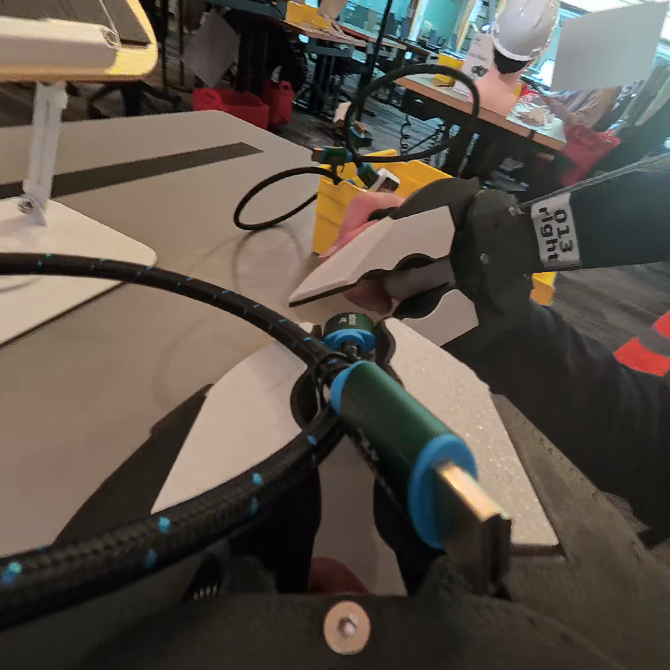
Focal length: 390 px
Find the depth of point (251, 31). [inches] about 114.6 in
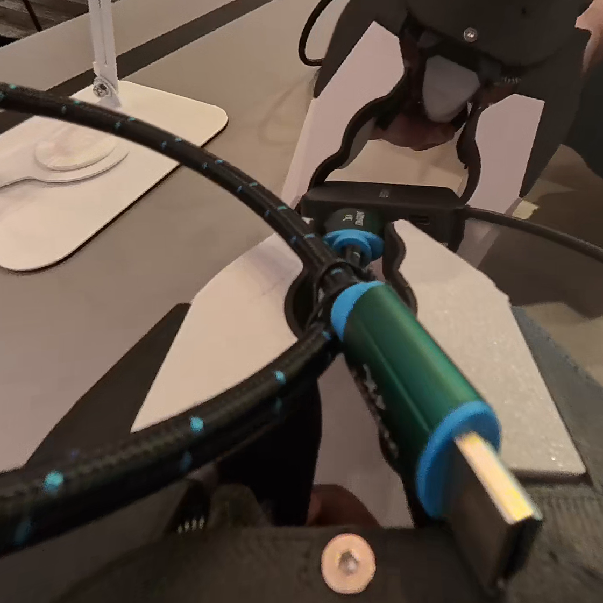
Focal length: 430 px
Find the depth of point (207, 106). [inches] about 16.5 in
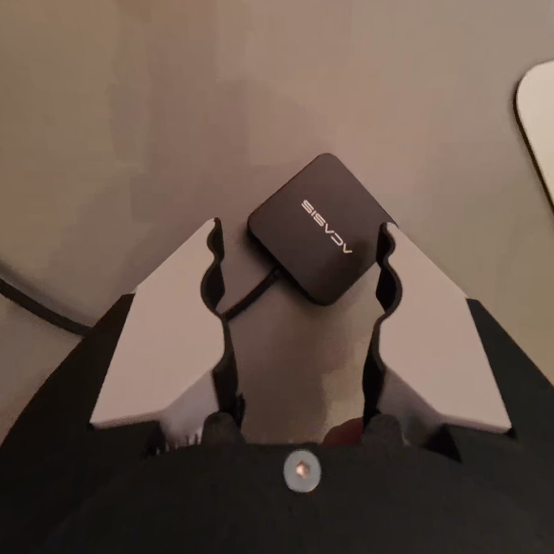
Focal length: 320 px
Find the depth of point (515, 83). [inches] about 7.2 in
